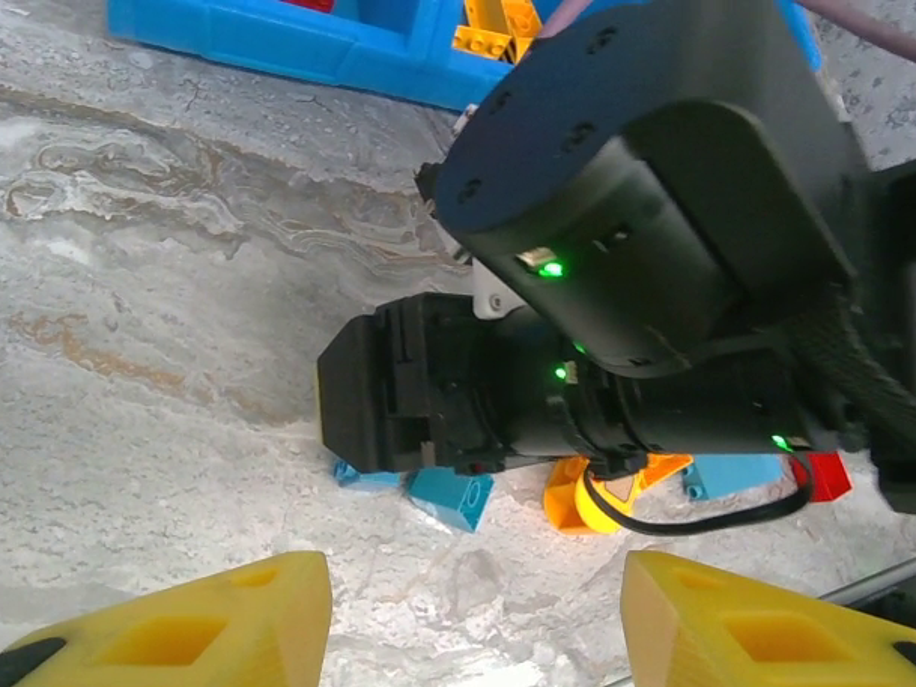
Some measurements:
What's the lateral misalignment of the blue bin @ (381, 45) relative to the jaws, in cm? 5.1 cm to the left
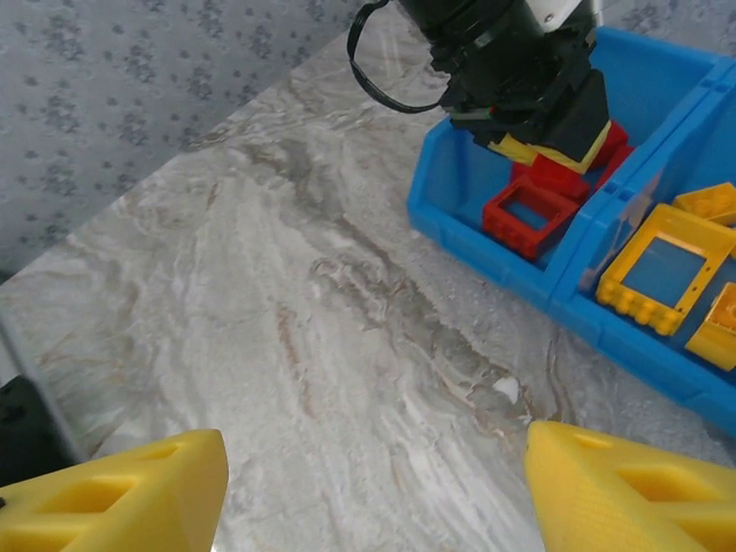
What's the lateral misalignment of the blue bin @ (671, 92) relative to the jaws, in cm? 26.6 cm to the right
